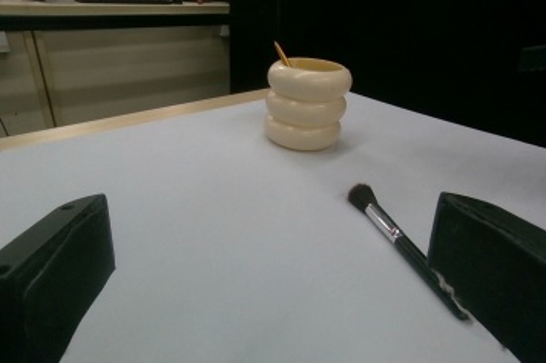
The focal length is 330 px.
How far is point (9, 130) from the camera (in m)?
1.33
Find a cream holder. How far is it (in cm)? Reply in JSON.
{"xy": [309, 85], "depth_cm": 37.8}
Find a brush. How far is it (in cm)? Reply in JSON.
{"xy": [361, 196], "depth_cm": 31.7}
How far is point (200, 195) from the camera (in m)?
0.33
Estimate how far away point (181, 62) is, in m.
1.72
